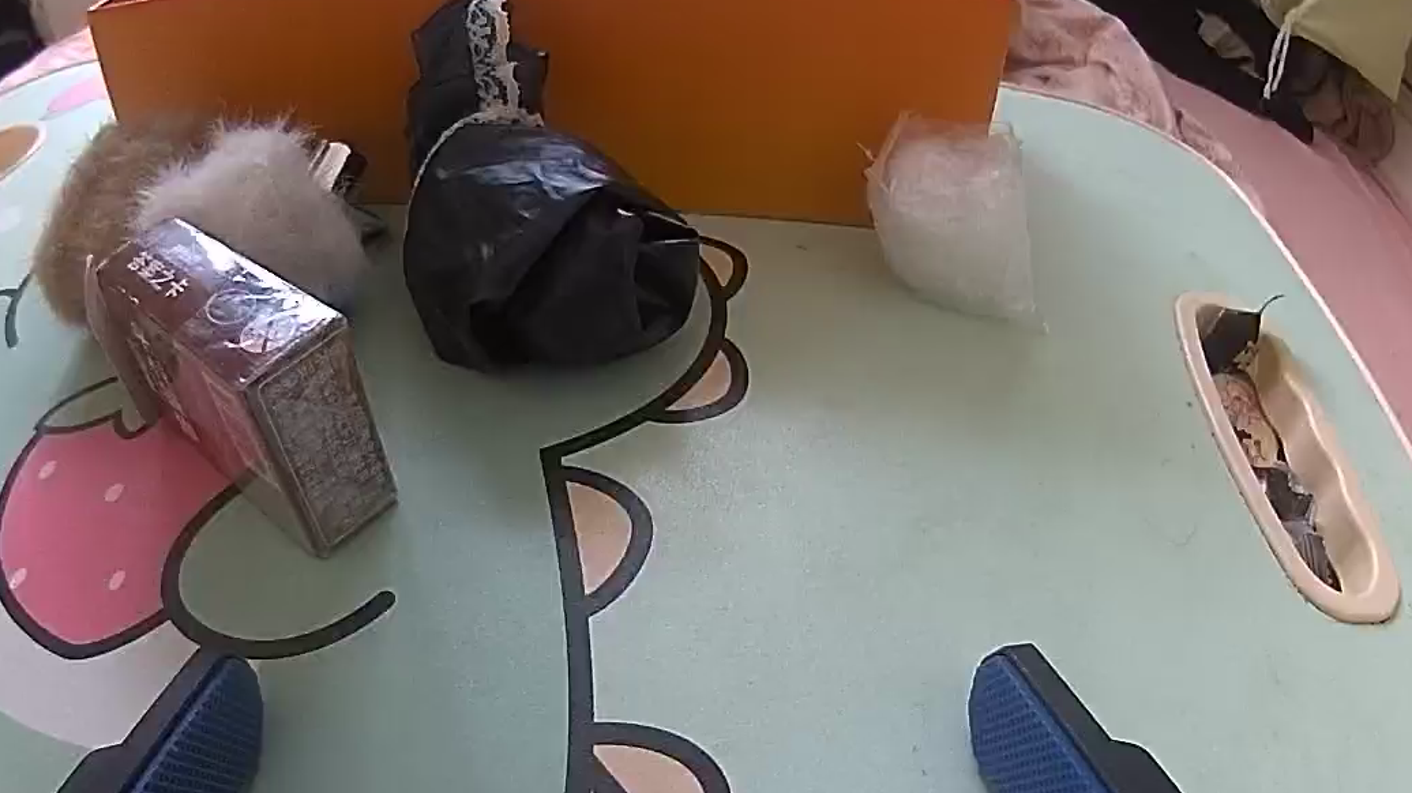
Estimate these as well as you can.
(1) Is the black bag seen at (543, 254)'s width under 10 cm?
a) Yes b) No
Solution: a)
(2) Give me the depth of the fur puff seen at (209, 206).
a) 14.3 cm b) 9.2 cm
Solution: a)
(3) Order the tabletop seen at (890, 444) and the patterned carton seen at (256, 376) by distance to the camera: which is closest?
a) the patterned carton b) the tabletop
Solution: a)
